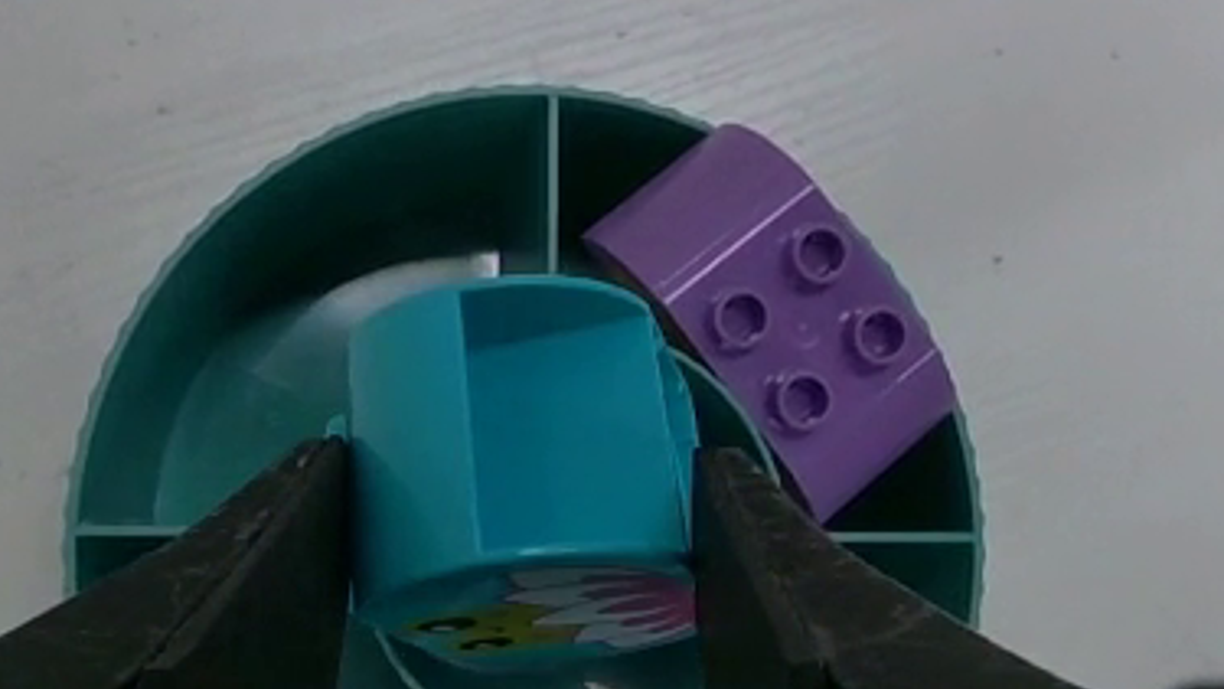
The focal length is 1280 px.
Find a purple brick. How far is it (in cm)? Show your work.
Location: (771, 285)
Edges: (666, 170), (903, 452)
Size in the image = √((903 − 666)² + (452 − 170)²) = 368 px
Real size ≈ 5.9 cm
Distance from the camera = focal length × real size ÷ size in the image = 1280 × 5.9 ÷ 368 = 20.5 cm
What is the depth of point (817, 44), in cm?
32.5
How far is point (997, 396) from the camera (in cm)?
32.1
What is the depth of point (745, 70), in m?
0.321
